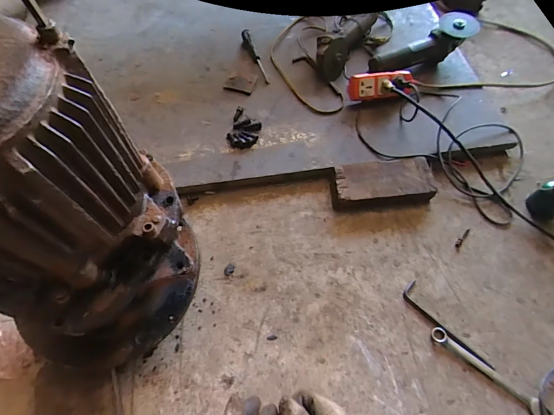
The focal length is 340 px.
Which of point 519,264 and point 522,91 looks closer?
point 519,264

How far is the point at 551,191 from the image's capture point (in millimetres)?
709

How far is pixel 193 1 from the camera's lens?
1067 millimetres

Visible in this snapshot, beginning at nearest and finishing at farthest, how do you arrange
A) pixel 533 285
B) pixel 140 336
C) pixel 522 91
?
pixel 140 336, pixel 533 285, pixel 522 91

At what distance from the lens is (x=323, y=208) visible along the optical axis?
74.9 centimetres

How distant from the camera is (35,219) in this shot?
297 mm

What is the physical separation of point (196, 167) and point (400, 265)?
0.489 meters

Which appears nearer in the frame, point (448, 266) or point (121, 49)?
point (448, 266)

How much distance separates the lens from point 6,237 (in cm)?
29.4

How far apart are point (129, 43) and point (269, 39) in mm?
417

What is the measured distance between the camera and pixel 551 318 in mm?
616

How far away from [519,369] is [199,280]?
0.609 m

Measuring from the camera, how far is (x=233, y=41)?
972 mm

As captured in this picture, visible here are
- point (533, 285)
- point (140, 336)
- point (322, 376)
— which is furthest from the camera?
point (533, 285)

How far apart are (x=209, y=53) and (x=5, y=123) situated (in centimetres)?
80.1

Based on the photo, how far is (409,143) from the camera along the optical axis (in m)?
0.828

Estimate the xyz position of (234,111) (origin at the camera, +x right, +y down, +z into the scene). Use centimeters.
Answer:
(-10.8, -24.2, 84.6)

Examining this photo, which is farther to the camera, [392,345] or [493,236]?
[493,236]

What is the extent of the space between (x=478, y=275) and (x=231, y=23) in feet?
3.082

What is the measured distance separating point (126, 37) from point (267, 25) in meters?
0.424

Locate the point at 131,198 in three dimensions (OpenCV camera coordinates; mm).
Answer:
(-172, -10, 397)

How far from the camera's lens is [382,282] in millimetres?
673

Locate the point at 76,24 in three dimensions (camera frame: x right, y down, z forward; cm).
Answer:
(-62.8, -57.2, 105.1)
